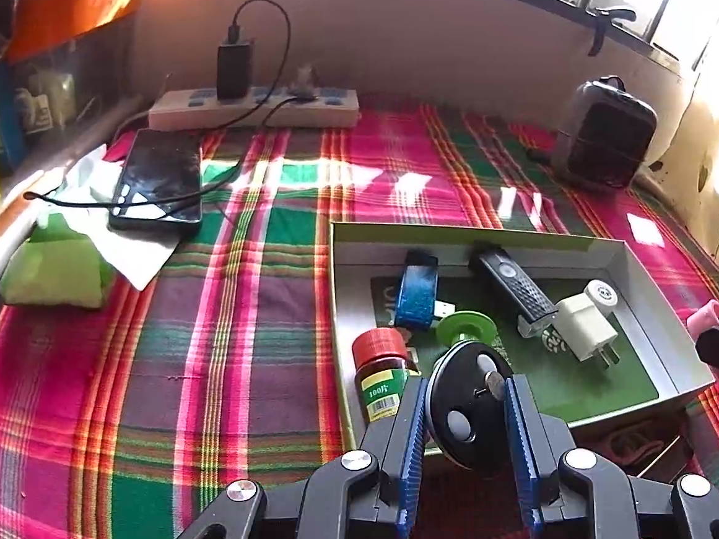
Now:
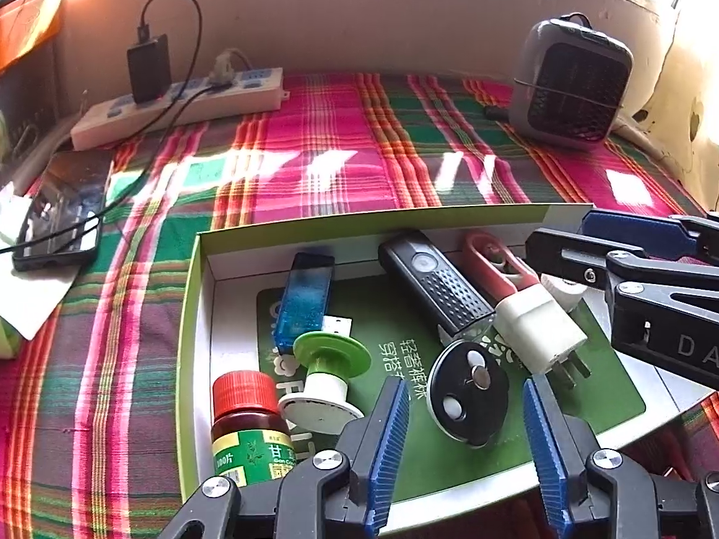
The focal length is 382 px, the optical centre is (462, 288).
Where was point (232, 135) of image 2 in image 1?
[318, 145]
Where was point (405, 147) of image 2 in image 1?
[469, 178]
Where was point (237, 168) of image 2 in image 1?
[330, 175]
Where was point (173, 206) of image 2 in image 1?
[275, 198]
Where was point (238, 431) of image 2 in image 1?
[389, 369]
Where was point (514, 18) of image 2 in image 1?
[558, 72]
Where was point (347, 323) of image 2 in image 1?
[451, 307]
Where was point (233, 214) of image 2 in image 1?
[335, 213]
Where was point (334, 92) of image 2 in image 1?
[401, 120]
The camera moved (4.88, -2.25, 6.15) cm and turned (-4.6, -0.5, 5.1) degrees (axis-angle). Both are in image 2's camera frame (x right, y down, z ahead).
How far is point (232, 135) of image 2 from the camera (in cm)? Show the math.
Same point in image 1: (318, 145)
Lens distortion: too large to triangulate
Depth by eye ≈ 27.7 cm
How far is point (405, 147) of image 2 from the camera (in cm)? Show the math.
Same point in image 1: (469, 178)
Lens distortion: too large to triangulate
Depth by eye ≈ 31.0 cm
